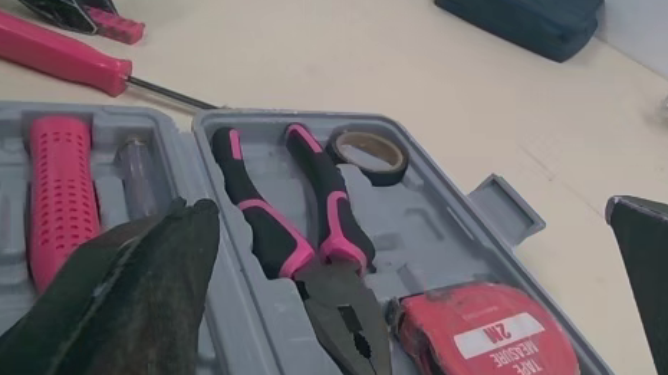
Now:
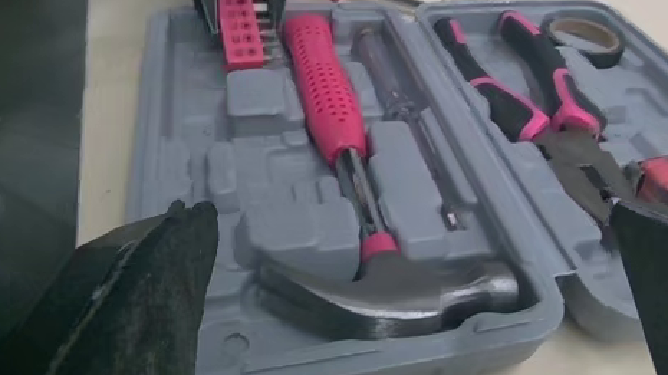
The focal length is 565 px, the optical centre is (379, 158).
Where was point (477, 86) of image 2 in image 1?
[244, 210]
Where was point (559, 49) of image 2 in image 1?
[340, 167]
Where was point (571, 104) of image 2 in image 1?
[338, 234]
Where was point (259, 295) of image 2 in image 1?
out of view
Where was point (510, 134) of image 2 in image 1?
[270, 268]
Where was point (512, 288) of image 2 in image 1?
out of view
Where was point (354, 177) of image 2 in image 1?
hidden
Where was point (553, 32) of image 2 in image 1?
[340, 147]
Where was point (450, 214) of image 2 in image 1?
hidden
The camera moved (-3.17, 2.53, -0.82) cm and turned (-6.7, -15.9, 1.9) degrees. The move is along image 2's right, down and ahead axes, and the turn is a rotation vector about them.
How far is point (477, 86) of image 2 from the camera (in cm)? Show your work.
Same point in image 1: (244, 210)
Lens distortion: small
With the camera's turn undone = (244, 210) rotated by (6.7, 15.9, -1.9) degrees = (404, 145)
Disparity in x = 404 - 477 = -73 px
Pixels from centre = 404 - 379 = 25 px
Depth = (focal length * move right - pixels from centre * move ahead) / disparity = (565 * (-3.17) - 25 * (-0.82)) / (-73) = (-1791.05 - (-20.5)) / (-73) = -1770.55 / (-73) = 24.3 cm
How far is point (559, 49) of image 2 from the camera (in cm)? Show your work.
Same point in image 1: (340, 167)
Lens distortion: small
With the camera's turn undone = (340, 167) rotated by (6.7, 15.9, -1.9) degrees = (498, 98)
Disparity in x = 498 - 559 = -61 px
Pixels from centre = 498 - 379 = 119 px
Depth = (focal length * move right - pixels from centre * move ahead) / disparity = (565 * (-3.17) - 119 * (-0.82)) / (-61) = (-1791.05 - (-97.58)) / (-61) = -1693.47 / (-61) = 27.8 cm
